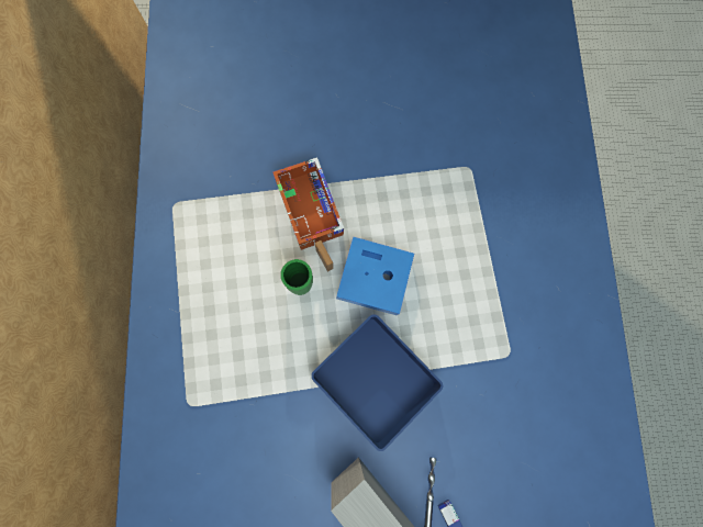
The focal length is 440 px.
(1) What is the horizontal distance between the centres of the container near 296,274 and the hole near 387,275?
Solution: 14.3cm.
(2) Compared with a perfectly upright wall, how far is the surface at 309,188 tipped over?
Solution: 90 deg.
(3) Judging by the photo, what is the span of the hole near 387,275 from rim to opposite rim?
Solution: 1.7cm.
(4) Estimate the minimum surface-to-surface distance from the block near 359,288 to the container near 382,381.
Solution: 1.3cm.
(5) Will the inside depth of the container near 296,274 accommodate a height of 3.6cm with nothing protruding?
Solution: Yes.
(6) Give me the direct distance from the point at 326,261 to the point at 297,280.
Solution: 7.5cm.
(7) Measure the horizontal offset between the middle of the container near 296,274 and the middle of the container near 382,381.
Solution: 19.7cm.
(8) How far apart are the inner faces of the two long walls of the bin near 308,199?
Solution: 6.6cm.
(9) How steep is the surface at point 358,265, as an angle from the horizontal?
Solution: 0 deg.
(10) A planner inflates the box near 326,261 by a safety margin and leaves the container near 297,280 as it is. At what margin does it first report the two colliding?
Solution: 2.5cm.
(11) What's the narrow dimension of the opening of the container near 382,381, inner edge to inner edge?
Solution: 13.1cm.
